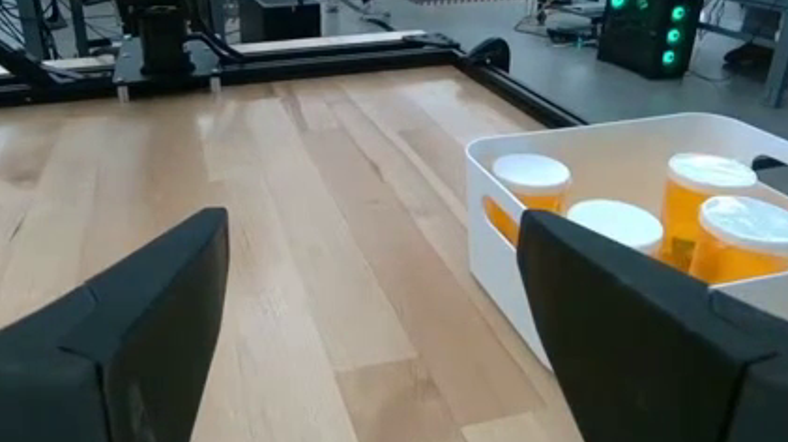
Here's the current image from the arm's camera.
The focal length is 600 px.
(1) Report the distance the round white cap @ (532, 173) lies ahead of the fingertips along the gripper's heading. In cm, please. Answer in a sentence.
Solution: That'd be 23.1cm.
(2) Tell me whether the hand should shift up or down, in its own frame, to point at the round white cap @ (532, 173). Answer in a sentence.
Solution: It's down.
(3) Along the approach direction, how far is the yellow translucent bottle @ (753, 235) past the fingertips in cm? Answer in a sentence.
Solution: I'd say 16.4cm.
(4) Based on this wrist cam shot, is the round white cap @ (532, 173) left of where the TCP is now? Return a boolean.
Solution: False
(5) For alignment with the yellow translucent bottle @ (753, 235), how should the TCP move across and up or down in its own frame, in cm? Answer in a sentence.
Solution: It's 20.6cm right and 9.2cm down.
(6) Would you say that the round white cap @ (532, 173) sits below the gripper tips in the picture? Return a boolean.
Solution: False.
